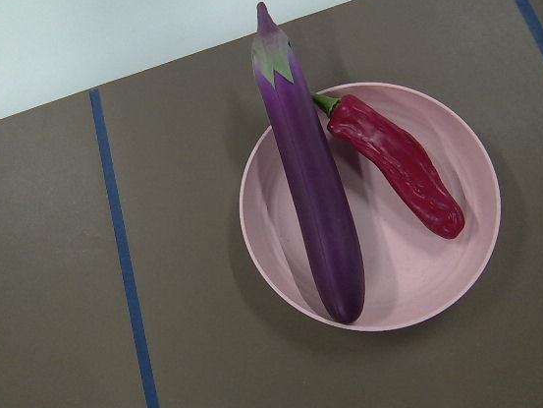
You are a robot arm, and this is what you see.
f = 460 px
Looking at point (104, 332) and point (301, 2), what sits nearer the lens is point (104, 332).
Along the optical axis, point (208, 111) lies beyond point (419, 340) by 7.5 cm.
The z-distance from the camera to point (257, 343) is 36.8 cm.
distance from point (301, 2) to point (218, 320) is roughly 39.3 cm
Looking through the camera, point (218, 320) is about 37.7 cm away.
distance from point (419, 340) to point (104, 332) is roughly 26.1 cm
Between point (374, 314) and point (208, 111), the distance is 23.3 cm.
